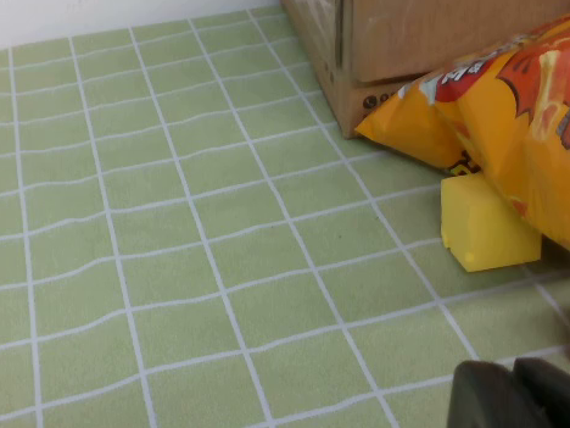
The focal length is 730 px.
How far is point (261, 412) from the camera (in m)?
0.328
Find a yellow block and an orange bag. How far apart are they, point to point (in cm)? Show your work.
Yellow block: at (486, 235), depth ≈ 35.9 cm
Orange bag: at (519, 111), depth ≈ 31.6 cm
Difference in the image plane ≈ 5.4 cm
Depth difference = 35.9 - 31.6 = 4.3 cm
Distance = √(difference in the image plane² + depth difference²) = √(5.4² + 4.3²) = 6.9 cm
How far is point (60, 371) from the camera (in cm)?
35.6
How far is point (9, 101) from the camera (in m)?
0.561
